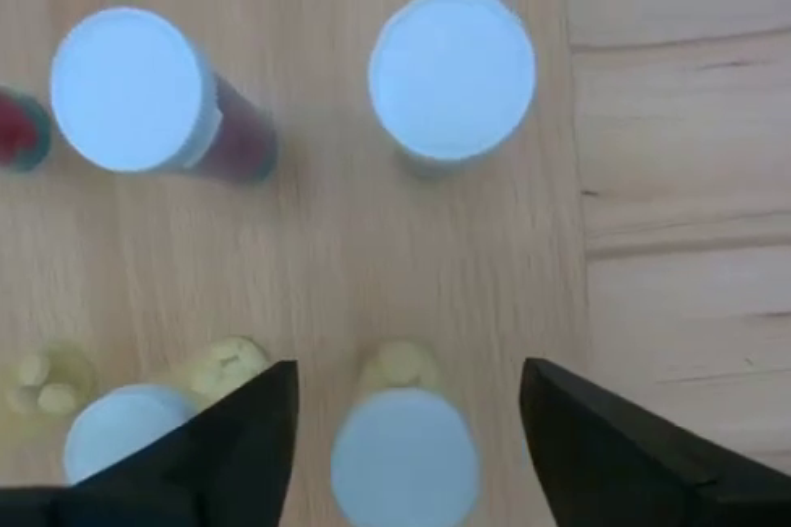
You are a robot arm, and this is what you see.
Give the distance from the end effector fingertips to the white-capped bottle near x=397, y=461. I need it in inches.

0.9

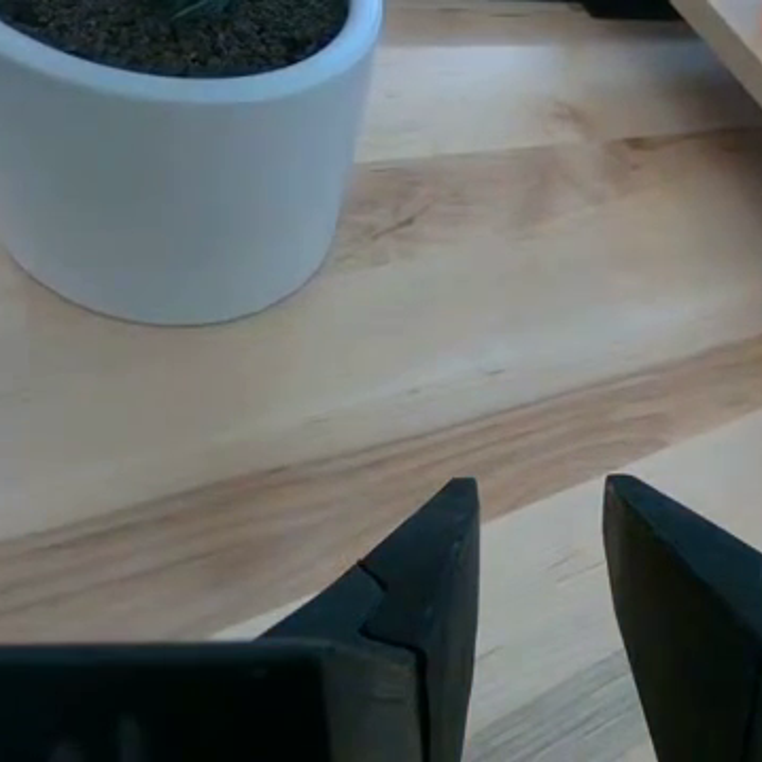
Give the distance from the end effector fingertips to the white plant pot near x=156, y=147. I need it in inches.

3.9

